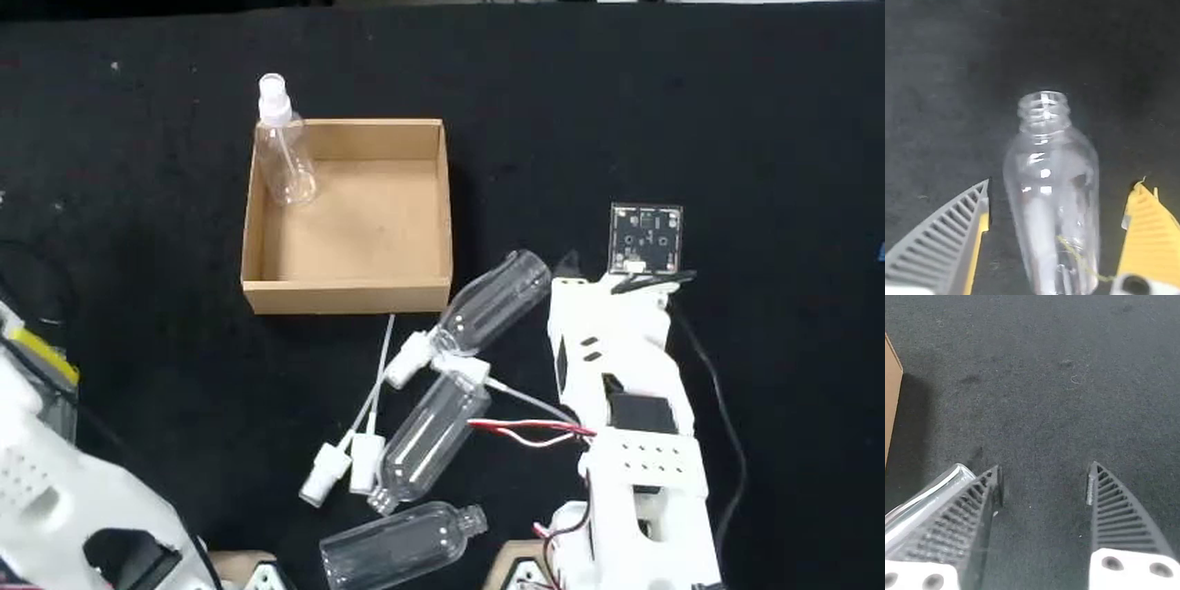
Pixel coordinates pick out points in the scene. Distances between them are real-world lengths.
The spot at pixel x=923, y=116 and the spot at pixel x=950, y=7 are 4.6 cm apart.
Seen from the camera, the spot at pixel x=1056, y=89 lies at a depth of 13.7 cm.
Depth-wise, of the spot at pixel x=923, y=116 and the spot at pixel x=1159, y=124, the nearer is the spot at pixel x=923, y=116.
